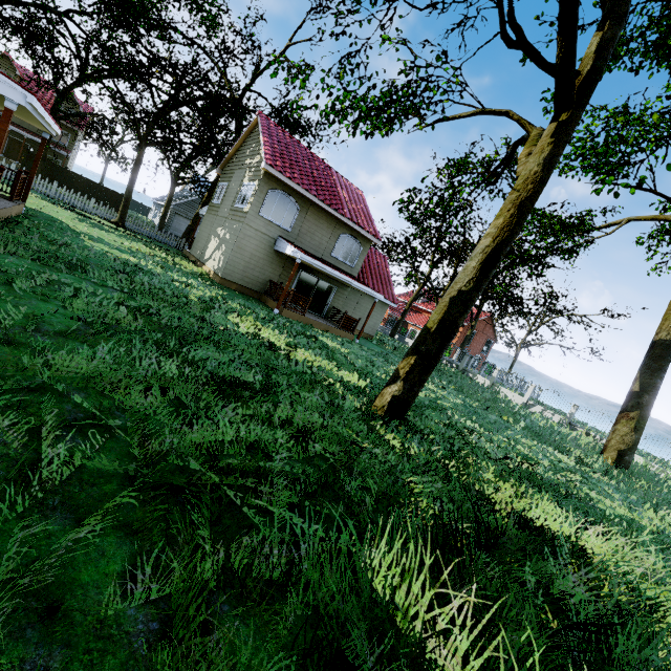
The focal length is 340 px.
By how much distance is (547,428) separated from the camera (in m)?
16.5

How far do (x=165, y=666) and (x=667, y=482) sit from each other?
83.1 feet

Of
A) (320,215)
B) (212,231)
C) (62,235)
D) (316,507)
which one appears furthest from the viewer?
(212,231)

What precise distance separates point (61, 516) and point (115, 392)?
1866 mm

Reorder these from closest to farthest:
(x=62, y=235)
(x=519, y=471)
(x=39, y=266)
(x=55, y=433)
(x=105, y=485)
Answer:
1. (x=105, y=485)
2. (x=55, y=433)
3. (x=39, y=266)
4. (x=519, y=471)
5. (x=62, y=235)

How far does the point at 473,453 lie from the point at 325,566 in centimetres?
622

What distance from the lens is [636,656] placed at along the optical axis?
3.12 meters

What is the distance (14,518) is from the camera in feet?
6.80

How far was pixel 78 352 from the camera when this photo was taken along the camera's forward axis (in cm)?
433

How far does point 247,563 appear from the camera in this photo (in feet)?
7.64

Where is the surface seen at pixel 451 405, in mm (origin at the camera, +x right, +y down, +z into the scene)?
(4726, 2844, 13688)

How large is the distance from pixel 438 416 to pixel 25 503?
31.2 feet

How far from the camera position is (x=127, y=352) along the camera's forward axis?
4965mm

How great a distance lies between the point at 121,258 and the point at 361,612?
12.8m

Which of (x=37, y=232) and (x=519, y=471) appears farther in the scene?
(x=37, y=232)

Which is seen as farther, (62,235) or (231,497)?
(62,235)

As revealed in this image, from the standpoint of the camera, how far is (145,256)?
15008 millimetres

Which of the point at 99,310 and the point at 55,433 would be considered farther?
the point at 99,310

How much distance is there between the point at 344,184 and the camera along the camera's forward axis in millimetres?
22656

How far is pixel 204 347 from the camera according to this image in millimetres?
6422

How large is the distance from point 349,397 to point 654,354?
56.4 feet

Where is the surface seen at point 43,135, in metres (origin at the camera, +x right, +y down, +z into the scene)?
(-9.93, -6.79, 11.41)

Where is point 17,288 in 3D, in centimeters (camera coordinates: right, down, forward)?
(-494, -72, 521)
